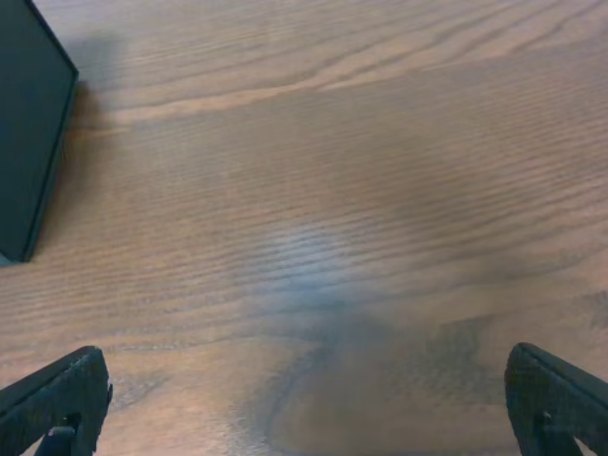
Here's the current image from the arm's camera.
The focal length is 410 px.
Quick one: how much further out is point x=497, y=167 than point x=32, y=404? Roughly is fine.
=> 17 cm.
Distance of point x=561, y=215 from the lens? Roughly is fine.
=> 22 cm.
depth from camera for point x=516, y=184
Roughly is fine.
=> 23 cm.
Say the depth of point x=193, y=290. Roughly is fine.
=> 22 cm.
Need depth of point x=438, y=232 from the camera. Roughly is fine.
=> 22 cm.
